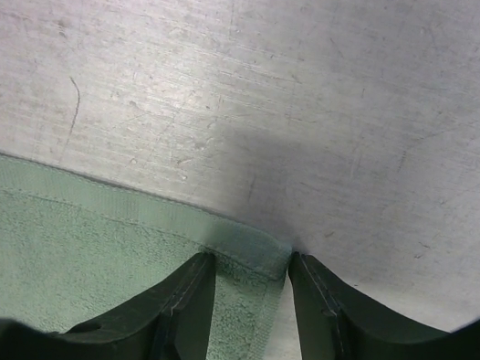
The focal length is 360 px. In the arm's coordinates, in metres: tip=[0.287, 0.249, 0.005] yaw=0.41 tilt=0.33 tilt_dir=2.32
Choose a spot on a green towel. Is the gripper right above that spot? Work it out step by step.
Green towel: pixel (62, 245)
Going straight down, the gripper lands at: (247, 256)
Offset right in the image ≈ -0.084 m
Offset up in the image ≈ -0.003 m
Image right, in the arm's axes = (cos(yaw), sin(yaw)) = (cos(0.41), sin(0.41)) = (0.917, 0.399)
Image up, in the arm's axes = (-sin(yaw), cos(yaw)) = (-0.399, 0.917)
Move = offset right * image right + offset up * image up = -0.084 * (0.917, 0.399) + (-0.003) * (-0.399, 0.917) = (-0.076, -0.036) m
New position = tip + move = (0.287, 0.249) + (-0.076, -0.036) = (0.211, 0.213) m
Length of the move = sqrt((-0.076)^2 + (-0.036)^2) = 0.084 m
Lined up (within 0.02 m)? 0.084 >= 0.02, so no
